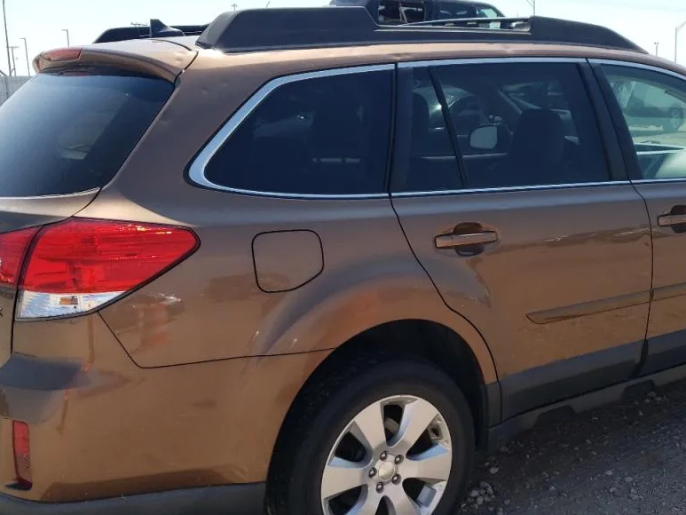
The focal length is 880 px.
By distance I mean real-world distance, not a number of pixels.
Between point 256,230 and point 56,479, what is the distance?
904 millimetres

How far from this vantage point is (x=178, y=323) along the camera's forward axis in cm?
251

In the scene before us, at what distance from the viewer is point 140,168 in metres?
2.60

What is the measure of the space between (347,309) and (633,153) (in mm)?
1651

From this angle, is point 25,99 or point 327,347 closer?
point 327,347

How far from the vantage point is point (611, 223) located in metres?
3.44

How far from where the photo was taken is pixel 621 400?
12.1 feet

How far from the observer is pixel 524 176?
3330mm

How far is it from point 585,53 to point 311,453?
2.10 metres

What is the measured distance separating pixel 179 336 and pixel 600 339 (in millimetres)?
1807

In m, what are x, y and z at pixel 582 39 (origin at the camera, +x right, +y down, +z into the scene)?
(1.05, -0.95, 3.84)

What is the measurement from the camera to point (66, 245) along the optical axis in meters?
2.46

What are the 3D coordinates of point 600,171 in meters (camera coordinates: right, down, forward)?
(1.05, -0.35, 3.55)

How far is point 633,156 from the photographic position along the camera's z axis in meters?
3.67

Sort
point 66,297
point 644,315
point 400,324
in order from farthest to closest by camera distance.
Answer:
point 644,315
point 400,324
point 66,297

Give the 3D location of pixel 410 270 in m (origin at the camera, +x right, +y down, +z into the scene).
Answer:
(0.22, 0.04, 2.89)

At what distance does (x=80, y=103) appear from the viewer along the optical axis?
2.94 metres

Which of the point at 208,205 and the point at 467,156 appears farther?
the point at 467,156

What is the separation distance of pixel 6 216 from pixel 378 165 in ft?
3.85

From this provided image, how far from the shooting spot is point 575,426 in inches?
168

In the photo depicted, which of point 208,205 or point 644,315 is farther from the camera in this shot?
point 644,315

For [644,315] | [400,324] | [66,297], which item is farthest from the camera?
[644,315]

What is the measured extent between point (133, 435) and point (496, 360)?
134 centimetres
